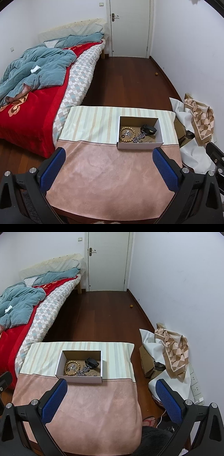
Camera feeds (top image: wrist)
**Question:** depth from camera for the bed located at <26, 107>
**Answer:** The distance from the camera to the bed located at <26, 107> is 519 millimeters.

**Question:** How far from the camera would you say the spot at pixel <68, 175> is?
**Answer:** The camera sees the spot at pixel <68, 175> at a depth of 343 millimeters.

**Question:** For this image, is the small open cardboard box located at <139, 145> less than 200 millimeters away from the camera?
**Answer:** no

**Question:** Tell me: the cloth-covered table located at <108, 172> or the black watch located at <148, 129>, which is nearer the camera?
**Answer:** Of the two, the cloth-covered table located at <108, 172> and the black watch located at <148, 129>, the one nearest the camera is the cloth-covered table.

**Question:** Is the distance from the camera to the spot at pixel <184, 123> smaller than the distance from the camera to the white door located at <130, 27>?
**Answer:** yes

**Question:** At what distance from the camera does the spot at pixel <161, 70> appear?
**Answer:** The distance from the camera to the spot at pixel <161, 70> is 1684 millimeters.

